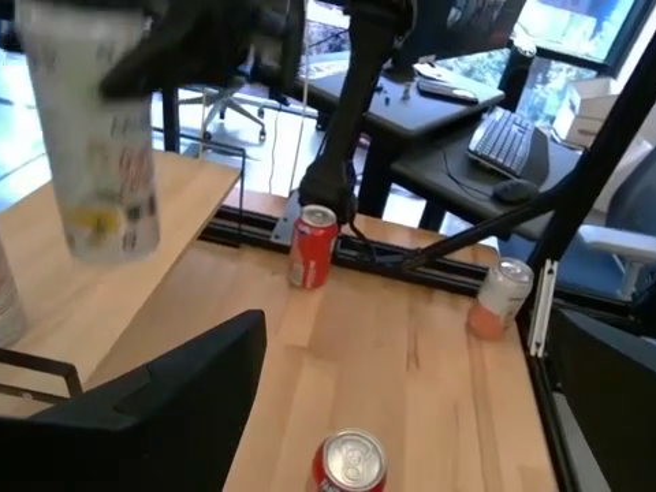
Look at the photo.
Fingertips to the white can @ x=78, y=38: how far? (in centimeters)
21.2 centimeters from the fingertips.
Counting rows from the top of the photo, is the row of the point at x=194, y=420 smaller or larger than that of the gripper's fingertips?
The row number is larger for the point at x=194, y=420.
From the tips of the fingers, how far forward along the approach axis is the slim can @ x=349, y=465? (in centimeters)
Approximately 18.4 centimeters.
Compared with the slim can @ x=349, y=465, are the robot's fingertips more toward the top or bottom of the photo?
The robot's fingertips are closer to the top edge than the slim can @ x=349, y=465.
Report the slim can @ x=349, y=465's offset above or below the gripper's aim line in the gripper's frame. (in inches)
It's 9.2 inches down.
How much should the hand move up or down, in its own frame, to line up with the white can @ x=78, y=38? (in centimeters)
You'd move 7.9 centimeters up.
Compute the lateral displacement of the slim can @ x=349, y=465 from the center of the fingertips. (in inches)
My estimate is 0.9 inches left.
